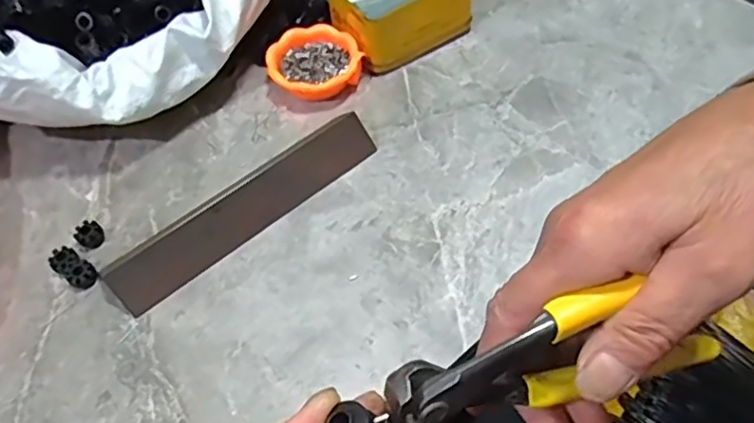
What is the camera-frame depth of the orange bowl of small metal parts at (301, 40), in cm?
55.2
